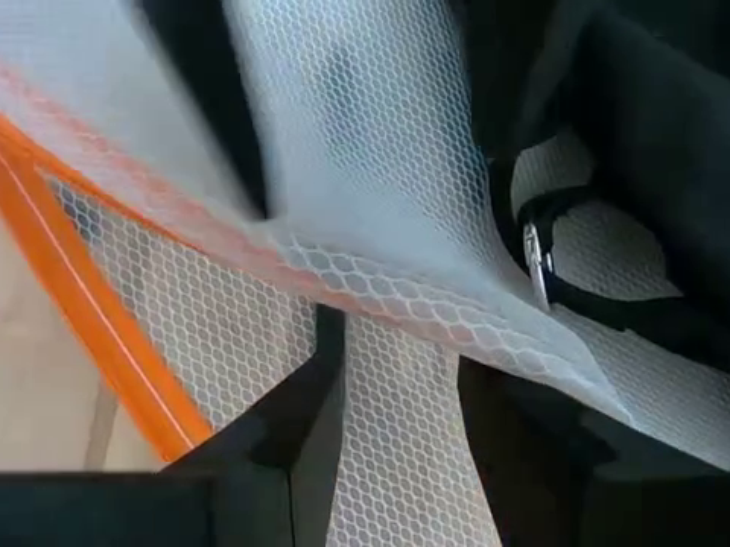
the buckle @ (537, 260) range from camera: 18.0 centimeters
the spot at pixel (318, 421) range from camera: 7.1 centimeters
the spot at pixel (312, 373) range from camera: 8.8 centimeters
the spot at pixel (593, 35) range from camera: 16.4 centimeters
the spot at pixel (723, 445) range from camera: 16.6 centimeters
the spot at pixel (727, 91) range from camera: 16.6 centimeters
